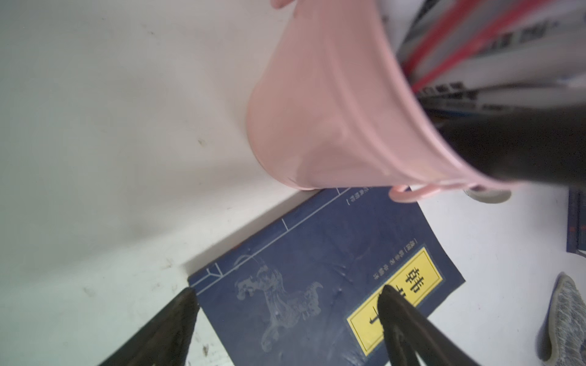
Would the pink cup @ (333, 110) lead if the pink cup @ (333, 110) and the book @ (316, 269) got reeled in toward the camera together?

Yes.

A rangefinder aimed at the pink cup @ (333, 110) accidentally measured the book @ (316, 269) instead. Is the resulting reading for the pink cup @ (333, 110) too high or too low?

Too high.

